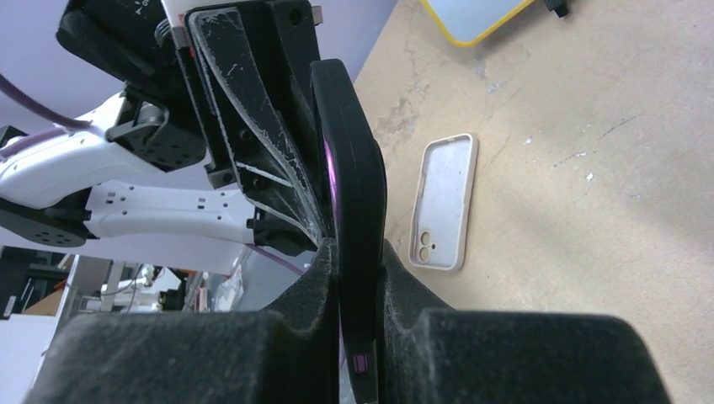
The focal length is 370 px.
Of the spot at (604,195) and the spot at (26,176), the shallower in depth is the spot at (604,195).
From the viewpoint of this photo, the spot at (595,151) is 0.29 metres away.
Looking through the camera, the spot at (406,228) is about 0.46 metres away.
The direct distance between the spot at (647,142) and the spot at (26,176) works out to 0.54 metres.
The spot at (92,148) lies at roughly 0.31 metres from the camera.
Out of the spot at (647,142) and the spot at (148,41), closest to the camera is the spot at (148,41).
Between the spot at (148,41) and the spot at (406,228), the distance is 0.33 metres.
